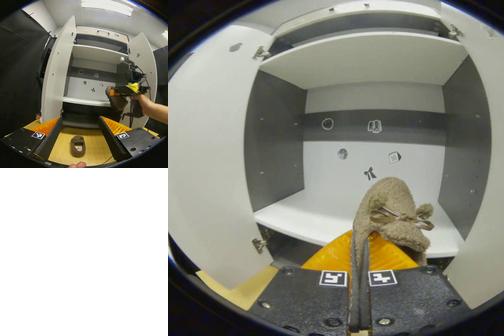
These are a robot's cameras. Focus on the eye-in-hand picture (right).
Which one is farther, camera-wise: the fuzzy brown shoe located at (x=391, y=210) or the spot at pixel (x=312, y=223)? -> In this photo, of the fuzzy brown shoe located at (x=391, y=210) and the spot at pixel (x=312, y=223), the more distant one is the spot at pixel (x=312, y=223).
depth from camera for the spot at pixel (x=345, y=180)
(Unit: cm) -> From the viewpoint of this photo, the spot at pixel (x=345, y=180) is 52 centimetres away.
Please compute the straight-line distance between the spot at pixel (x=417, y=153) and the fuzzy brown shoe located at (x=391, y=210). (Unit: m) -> The spot at pixel (x=417, y=153) and the fuzzy brown shoe located at (x=391, y=210) are 0.35 metres apart.
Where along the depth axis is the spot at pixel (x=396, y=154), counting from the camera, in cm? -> Along the camera's viewing axis, the spot at pixel (x=396, y=154) is 43 centimetres out.
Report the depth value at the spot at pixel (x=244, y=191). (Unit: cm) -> Measured from the camera, the spot at pixel (x=244, y=191) is 31 centimetres away.
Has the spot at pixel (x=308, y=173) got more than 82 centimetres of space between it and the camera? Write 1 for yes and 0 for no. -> 0
